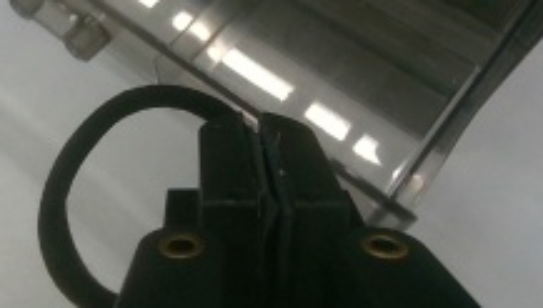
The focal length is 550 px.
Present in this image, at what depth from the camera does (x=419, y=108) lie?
0.243m

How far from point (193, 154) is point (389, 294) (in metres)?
0.171

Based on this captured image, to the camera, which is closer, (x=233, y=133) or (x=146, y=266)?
(x=146, y=266)

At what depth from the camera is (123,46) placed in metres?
0.155

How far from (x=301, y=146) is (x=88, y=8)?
3.39 inches

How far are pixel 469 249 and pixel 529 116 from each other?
0.229 feet

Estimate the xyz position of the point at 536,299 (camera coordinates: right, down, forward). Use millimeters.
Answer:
(98, 54, 220)

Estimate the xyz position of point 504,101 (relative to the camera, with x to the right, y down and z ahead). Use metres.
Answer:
(0.102, -0.024, 0.256)

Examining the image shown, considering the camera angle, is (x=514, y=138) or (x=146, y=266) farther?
(x=514, y=138)

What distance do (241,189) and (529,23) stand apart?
0.112 meters

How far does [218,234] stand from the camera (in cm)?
7.9

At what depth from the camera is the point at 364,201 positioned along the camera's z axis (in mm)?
107

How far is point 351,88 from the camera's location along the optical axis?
247mm

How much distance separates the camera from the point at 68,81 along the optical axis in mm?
239

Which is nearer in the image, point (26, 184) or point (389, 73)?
point (26, 184)

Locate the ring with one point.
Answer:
(71,196)

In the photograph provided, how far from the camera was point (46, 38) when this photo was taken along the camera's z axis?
0.248m

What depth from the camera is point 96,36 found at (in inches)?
5.97
